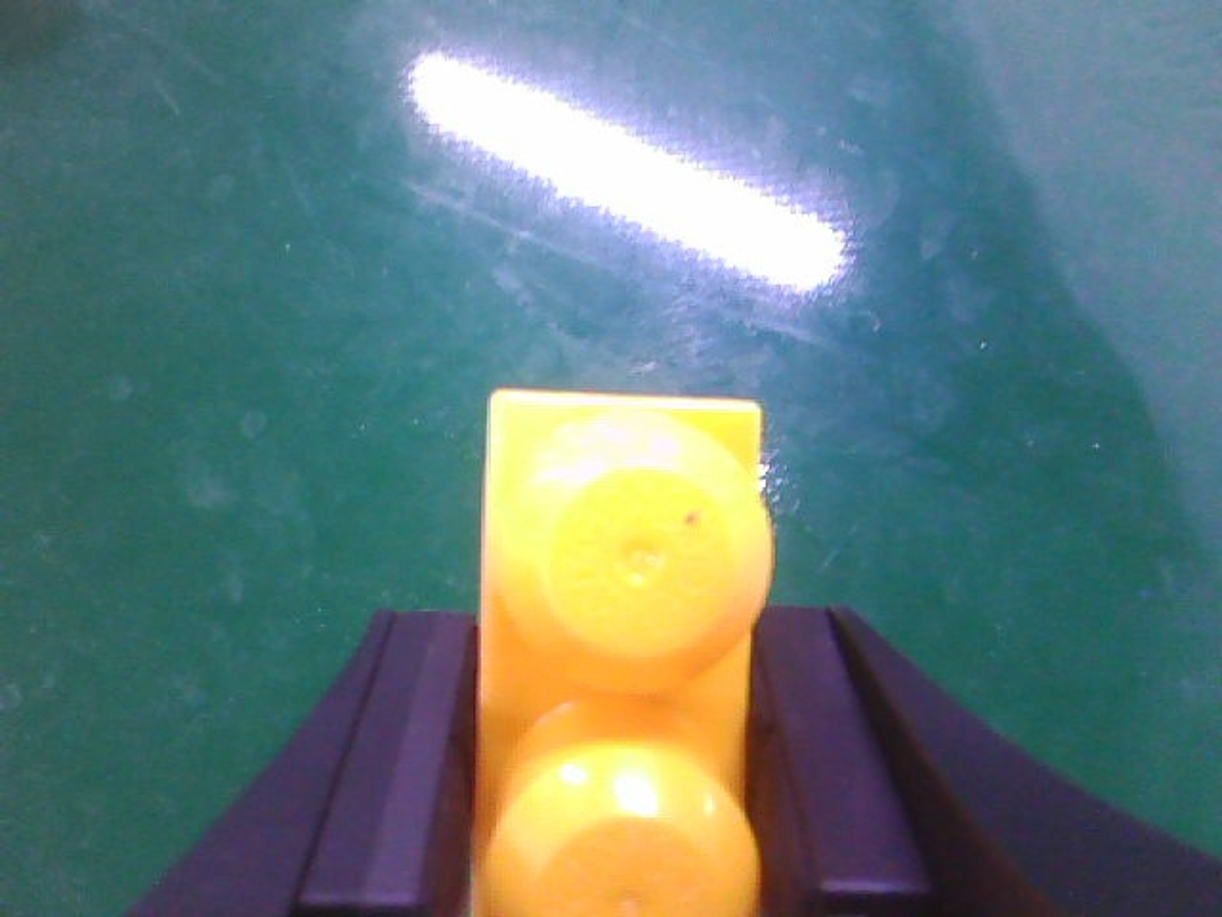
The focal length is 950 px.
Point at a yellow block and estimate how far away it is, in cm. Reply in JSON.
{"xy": [625, 520], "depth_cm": 9.2}
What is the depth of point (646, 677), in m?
0.09
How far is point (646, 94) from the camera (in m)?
0.35
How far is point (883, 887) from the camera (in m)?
0.08
